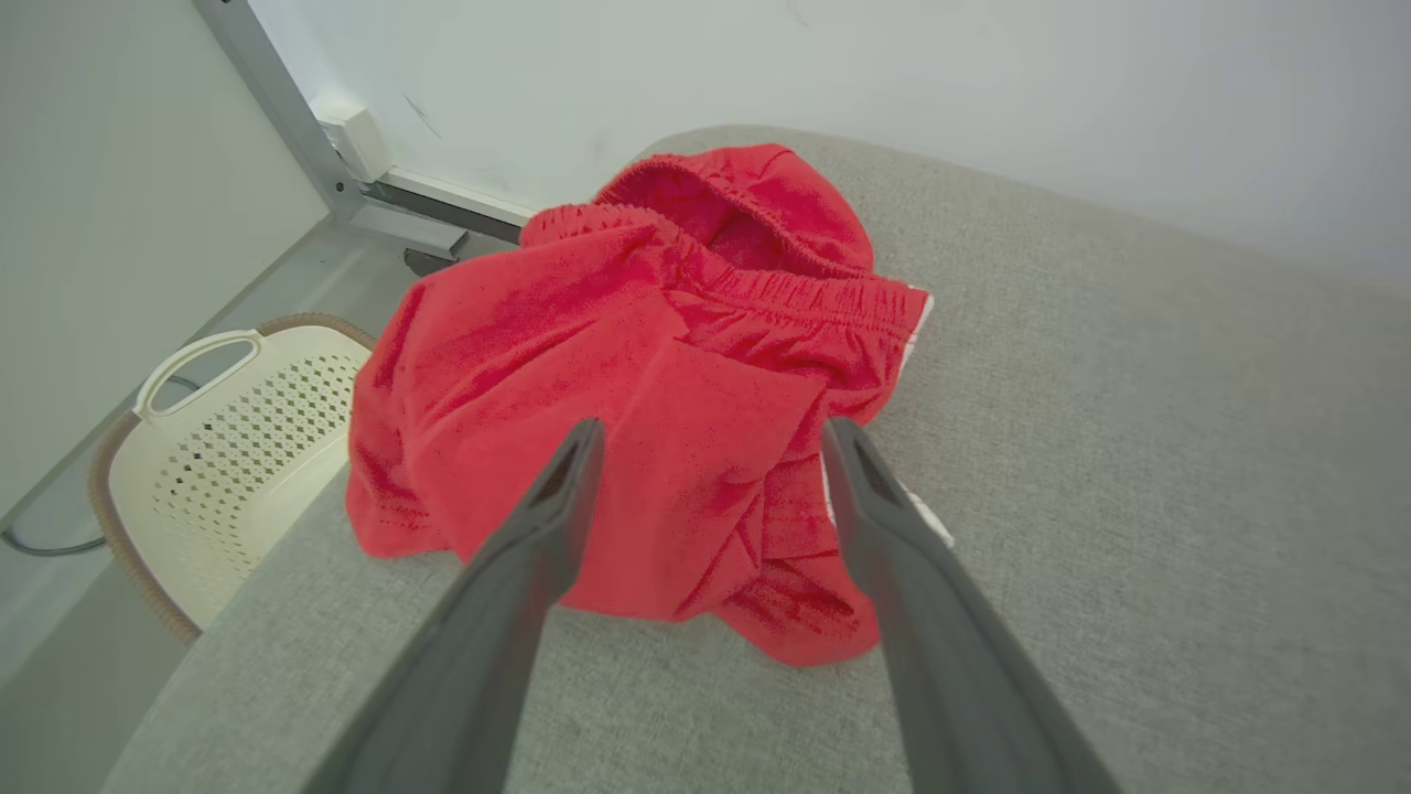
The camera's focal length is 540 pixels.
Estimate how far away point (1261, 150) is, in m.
0.330
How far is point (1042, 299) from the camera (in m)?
0.235
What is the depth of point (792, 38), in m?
0.405
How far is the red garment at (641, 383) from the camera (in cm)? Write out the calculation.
Physical span ≈ 17.6 cm
Opposite edges: (377, 345), (871, 417)
Span in the image = √((871 − 377)² + (417 − 345)²) = 499 px
Depth = focal length × physical span ÷ span in the image = 540 × 17.6 ÷ 499 = 19.0 cm
